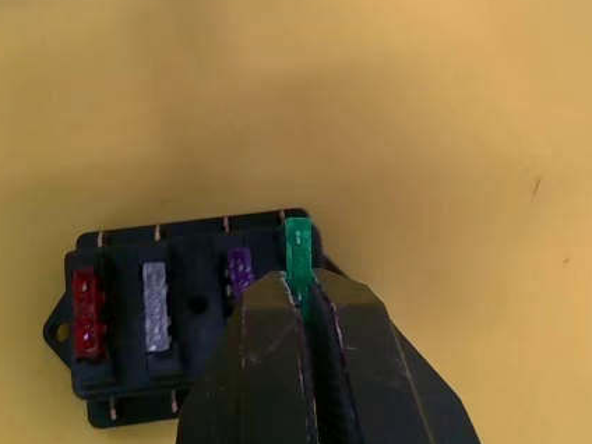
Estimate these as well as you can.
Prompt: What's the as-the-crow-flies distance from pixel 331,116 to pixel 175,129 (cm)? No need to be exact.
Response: approx. 5 cm

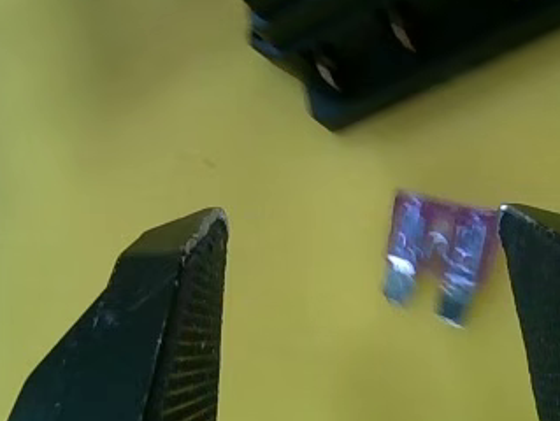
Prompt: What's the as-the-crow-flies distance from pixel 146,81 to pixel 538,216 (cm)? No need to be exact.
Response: approx. 11 cm

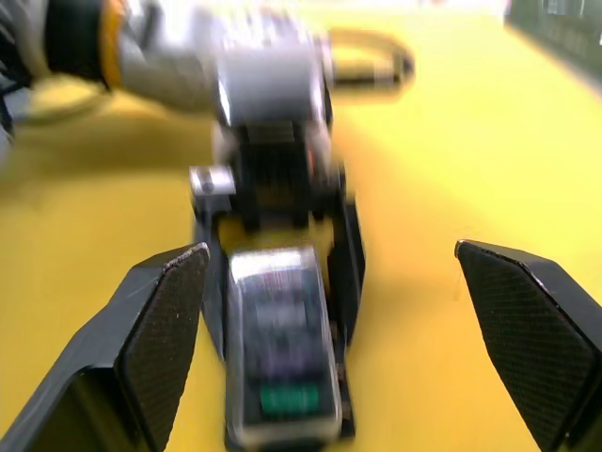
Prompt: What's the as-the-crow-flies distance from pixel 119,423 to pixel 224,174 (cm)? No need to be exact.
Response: approx. 13 cm

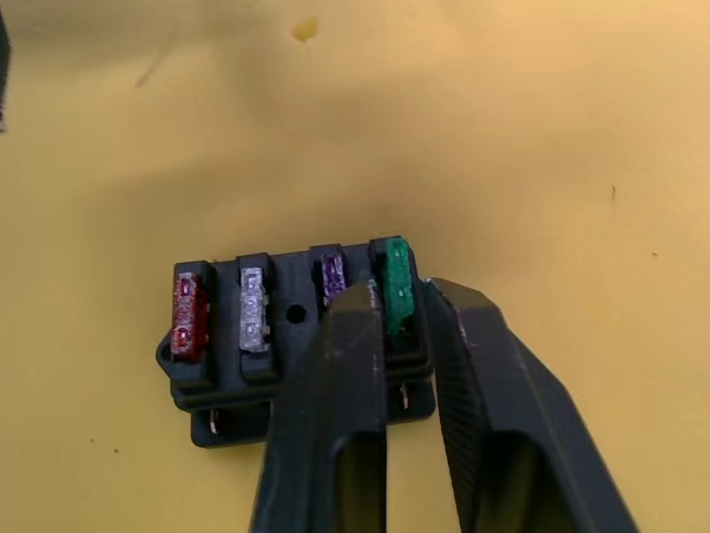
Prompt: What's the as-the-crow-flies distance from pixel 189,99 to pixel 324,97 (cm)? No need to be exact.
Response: approx. 5 cm

